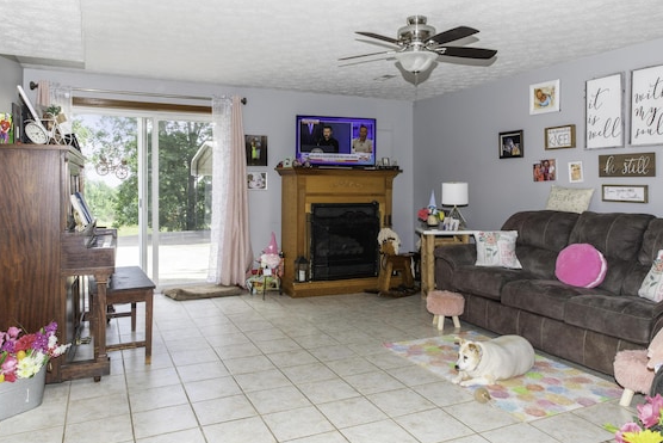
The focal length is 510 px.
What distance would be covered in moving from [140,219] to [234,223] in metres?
1.07

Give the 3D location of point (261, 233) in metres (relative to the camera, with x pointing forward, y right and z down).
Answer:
(6.34, -0.86, 0.15)

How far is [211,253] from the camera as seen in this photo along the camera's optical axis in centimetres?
605

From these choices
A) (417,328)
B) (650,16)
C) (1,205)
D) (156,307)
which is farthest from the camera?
(156,307)

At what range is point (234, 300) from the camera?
5.66 metres

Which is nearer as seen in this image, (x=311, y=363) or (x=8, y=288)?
(x=8, y=288)

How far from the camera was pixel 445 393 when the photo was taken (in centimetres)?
311

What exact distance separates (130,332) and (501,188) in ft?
13.3

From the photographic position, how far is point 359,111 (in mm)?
6832

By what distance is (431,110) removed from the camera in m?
6.76

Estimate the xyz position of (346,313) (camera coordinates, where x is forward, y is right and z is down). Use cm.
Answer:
(510, 15, 91)

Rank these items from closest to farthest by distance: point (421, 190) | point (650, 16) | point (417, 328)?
1. point (650, 16)
2. point (417, 328)
3. point (421, 190)

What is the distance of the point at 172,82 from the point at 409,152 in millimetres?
3276

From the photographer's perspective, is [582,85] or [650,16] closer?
[650,16]

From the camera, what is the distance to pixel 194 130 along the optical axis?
6101 millimetres

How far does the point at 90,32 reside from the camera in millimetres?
3925

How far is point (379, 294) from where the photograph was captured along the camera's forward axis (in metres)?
5.84

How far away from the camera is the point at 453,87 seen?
6.01 meters

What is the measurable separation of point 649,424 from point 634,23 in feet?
10.6

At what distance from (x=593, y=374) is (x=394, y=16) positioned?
2.78m

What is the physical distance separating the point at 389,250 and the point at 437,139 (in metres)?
1.72

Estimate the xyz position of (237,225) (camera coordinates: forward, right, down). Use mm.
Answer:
(6001, -1098, 40)

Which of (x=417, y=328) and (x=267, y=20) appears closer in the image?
(x=267, y=20)
